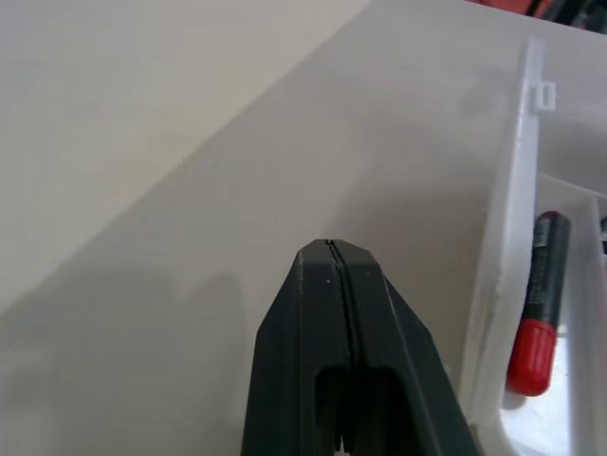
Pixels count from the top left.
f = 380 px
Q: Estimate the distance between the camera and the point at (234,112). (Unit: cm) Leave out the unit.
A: 31.2
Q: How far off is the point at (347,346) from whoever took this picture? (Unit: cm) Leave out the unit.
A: 6.0
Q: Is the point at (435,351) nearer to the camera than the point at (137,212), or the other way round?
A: point at (435,351)
